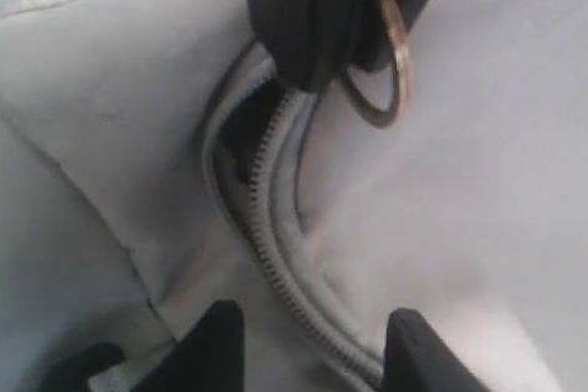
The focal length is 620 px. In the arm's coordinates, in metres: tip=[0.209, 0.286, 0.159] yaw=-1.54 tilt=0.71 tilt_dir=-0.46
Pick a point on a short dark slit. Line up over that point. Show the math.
Short dark slit: pixel (243, 129)
Going straight down, the gripper lands at: (284, 352)
Error right in the image ≈ -0.014 m
Error up in the image ≈ 0.046 m
Image right, in the arm's axes = (cos(yaw), sin(yaw)) = (cos(-1.54), sin(-1.54)) = (0.031, -1.000)
Image up, in the arm's axes = (-sin(yaw), cos(yaw)) = (1.000, 0.031)
Move = error right × image right + error up × image up = -0.014 × (0.031, -1.000) + 0.046 × (1.000, 0.031) = (0.046, 0.015) m
Target = tip + move = (0.209, 0.286) + (0.046, 0.015) = (0.255, 0.301) m
Length of the move = √(0.046² + 0.015²) = 0.048 m
Lined up to begin with (within 0.02 m)? 0.048 ≥ 0.02, so no
